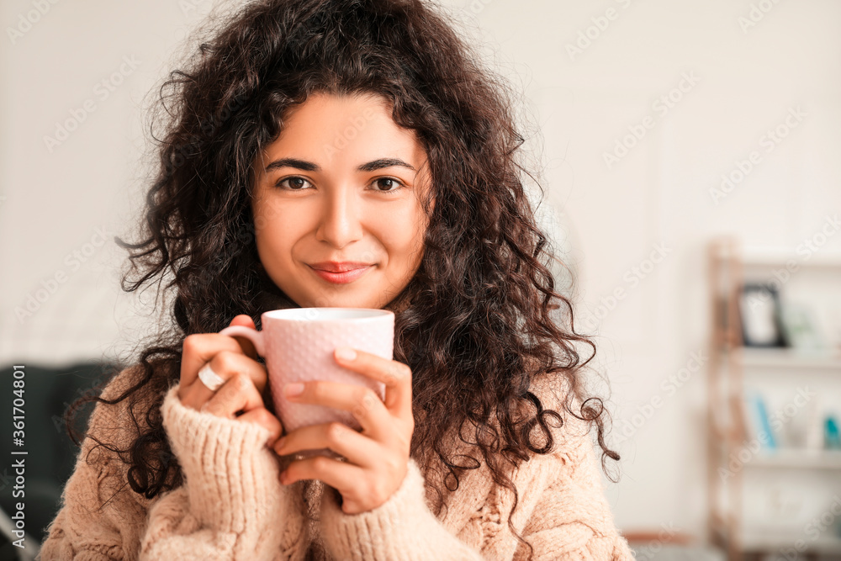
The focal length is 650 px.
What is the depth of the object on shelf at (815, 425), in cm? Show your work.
Edges: (815, 394), (813, 450)
Actual size ≈ 25.1 cm
Size in the image = √((815 - 813)² + (450 - 394)²) = 56 px
Depth = focal length × actual size / size in the image = 650 × 25.1 / 56 = 291.3 cm
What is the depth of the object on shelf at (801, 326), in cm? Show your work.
Edges: (790, 303), (808, 350)
Actual size ≈ 22.8 cm
Size in the image = √((808 - 790)² + (350 - 303)²) = 50 px
Depth = focal length × actual size / size in the image = 650 × 22.8 / 50 = 296.4 cm
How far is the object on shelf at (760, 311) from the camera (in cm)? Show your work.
Edges: (758, 282), (765, 347)
Actual size ≈ 29.5 cm
Size in the image = √((765 - 758)² + (347 - 282)²) = 65 px
Depth = focal length × actual size / size in the image = 650 × 29.5 / 65 = 295.0 cm
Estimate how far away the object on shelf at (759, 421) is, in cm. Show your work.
Edges: (751, 393), (769, 450)
Actual size ≈ 27.0 cm
Size in the image = √((769 - 751)² + (450 - 393)²) = 60 px
Depth = focal length × actual size / size in the image = 650 × 27.0 / 60 = 292.5 cm
